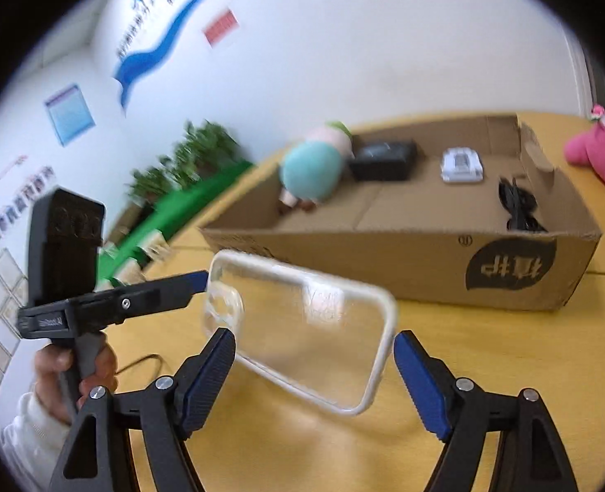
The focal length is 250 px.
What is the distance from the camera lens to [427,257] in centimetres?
15.9

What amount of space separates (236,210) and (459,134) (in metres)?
0.415

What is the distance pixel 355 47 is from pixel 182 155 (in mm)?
1015

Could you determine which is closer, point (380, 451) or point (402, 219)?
point (380, 451)

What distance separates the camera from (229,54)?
0.945m

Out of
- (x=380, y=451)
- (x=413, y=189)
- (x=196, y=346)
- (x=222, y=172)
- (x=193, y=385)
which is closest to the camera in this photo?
(x=193, y=385)

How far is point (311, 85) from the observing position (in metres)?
0.913

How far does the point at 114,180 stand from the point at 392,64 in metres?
2.437

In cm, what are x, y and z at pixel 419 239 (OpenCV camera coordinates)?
(7.6, -0.5, 15.2)

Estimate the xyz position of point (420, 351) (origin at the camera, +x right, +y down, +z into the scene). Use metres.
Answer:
(0.047, 0.041, 0.085)

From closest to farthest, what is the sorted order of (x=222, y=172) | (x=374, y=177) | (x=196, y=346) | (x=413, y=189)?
(x=196, y=346)
(x=413, y=189)
(x=374, y=177)
(x=222, y=172)

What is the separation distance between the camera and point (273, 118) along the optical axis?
3.675ft

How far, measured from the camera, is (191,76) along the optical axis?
1127mm

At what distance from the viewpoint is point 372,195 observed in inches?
15.23

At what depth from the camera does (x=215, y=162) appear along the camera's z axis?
1.236 m

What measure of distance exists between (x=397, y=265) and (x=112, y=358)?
0.256m

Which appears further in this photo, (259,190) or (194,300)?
(259,190)

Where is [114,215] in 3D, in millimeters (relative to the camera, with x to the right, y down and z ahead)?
(-1814, -324, 1915)

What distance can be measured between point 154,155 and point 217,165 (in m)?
1.124

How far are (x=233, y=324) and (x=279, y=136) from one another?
1.171m

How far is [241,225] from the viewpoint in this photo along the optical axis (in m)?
0.398

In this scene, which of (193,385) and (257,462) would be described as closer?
(193,385)

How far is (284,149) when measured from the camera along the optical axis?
1.105m
